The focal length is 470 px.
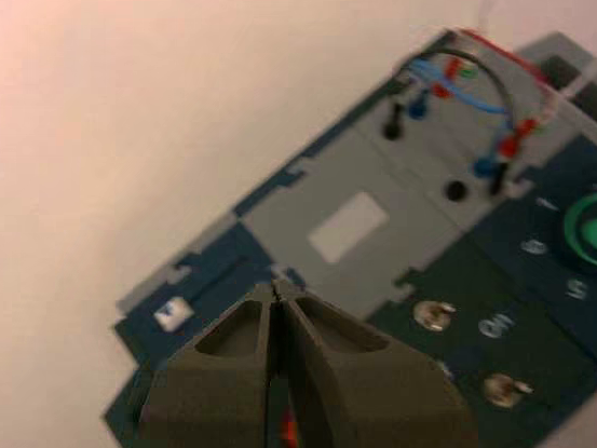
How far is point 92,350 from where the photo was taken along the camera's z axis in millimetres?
379

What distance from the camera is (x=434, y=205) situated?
0.308 metres

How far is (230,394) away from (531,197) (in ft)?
0.926

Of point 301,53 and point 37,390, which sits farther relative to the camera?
point 301,53

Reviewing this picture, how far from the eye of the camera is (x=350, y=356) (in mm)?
88

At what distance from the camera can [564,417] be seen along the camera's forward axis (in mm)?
276

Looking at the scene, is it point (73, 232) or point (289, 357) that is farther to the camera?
point (73, 232)

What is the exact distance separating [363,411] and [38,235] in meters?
0.416

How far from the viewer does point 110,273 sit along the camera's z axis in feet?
1.293

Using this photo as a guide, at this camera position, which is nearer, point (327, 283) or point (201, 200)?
point (327, 283)

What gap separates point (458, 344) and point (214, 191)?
0.230 m

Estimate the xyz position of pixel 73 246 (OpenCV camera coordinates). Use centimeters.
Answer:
(-20.2, 2.1, 40.1)

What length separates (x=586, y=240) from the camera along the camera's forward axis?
278 mm

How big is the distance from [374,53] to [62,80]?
306 mm

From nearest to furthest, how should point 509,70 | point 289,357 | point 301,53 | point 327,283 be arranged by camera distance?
point 289,357 < point 327,283 < point 509,70 < point 301,53

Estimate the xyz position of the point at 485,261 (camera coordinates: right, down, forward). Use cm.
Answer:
(11.2, 2.3, 29.8)

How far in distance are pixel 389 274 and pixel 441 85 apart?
0.434ft

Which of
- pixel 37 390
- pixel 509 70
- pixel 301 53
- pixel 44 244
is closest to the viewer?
pixel 509 70

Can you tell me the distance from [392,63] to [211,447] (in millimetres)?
415

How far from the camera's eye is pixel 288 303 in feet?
0.381

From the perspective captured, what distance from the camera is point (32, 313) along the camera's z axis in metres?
0.388

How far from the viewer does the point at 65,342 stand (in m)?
0.381

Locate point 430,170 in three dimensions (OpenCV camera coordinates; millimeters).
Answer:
(84, -35, 314)
